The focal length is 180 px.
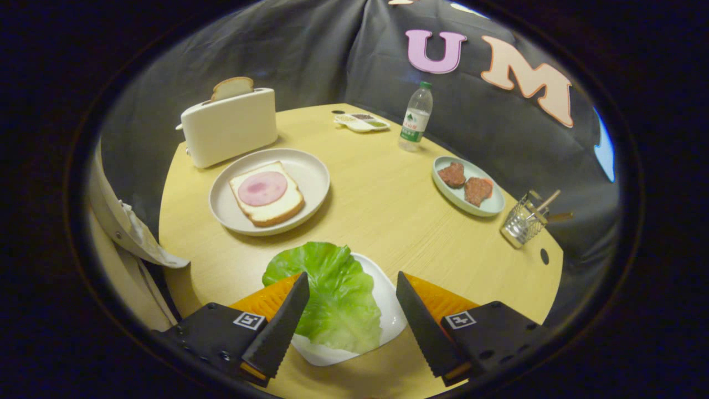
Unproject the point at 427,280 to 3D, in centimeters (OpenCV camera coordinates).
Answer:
(9.6, 11.8, 22.4)

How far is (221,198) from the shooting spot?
24.4cm

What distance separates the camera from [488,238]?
11.51 inches

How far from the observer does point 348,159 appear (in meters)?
0.402

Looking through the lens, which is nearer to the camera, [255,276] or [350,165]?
[255,276]

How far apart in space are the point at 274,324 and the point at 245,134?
0.414 meters

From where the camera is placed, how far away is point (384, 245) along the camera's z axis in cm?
25.8

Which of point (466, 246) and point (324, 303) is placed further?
point (466, 246)

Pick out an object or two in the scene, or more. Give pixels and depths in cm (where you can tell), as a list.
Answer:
- round plate (310, 167): 33.0 cm
- white tray (393, 316): 16.9 cm
- lettuce (332, 288): 16.7 cm
- meat dish (487, 208)

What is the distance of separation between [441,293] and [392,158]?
0.390 meters

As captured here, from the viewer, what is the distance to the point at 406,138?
0.447m

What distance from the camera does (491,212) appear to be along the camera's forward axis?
302 millimetres

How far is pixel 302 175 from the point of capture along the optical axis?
0.320 m

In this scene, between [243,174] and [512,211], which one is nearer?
[243,174]

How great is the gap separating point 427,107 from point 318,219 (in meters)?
0.391

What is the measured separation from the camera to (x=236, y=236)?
225mm

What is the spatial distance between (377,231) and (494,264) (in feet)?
0.769

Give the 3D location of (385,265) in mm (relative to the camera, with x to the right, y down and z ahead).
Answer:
(35, 92, 235)
